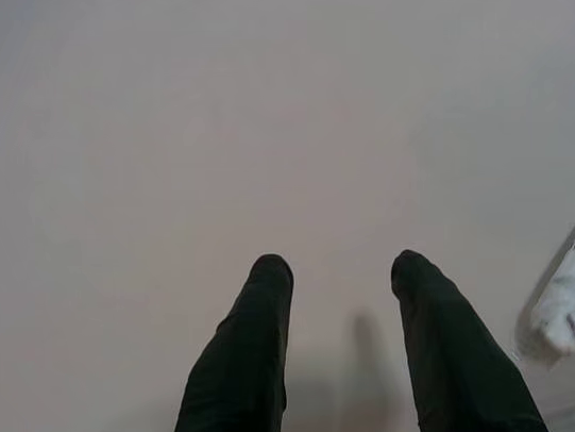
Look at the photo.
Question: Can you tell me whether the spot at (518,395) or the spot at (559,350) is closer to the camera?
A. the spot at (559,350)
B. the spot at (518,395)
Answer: B

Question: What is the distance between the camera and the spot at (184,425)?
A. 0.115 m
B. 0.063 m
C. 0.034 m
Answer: B

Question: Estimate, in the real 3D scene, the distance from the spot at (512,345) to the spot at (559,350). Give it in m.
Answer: 0.016 m

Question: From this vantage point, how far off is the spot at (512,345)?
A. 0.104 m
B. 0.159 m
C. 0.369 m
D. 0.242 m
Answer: B

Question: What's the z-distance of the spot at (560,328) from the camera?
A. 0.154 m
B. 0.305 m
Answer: A

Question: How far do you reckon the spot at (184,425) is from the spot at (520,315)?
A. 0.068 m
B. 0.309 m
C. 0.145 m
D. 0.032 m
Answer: C

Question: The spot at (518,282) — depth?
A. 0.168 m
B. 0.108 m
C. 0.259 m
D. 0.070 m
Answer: A

